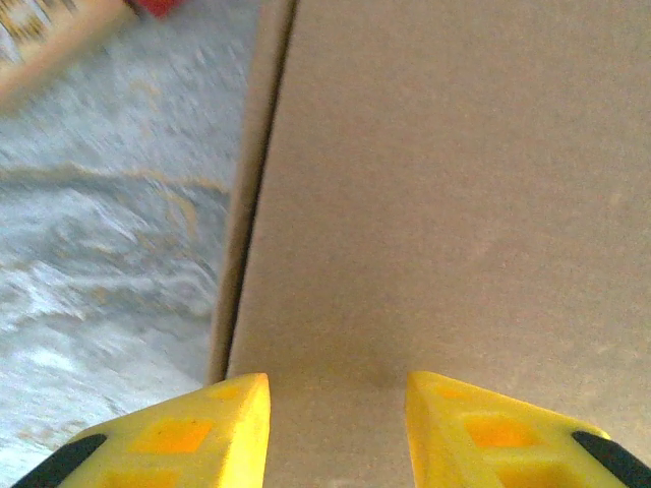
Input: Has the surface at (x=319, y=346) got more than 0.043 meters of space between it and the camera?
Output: yes
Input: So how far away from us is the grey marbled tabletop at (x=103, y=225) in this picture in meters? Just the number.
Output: 0.151
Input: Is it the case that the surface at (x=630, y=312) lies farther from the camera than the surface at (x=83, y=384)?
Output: no
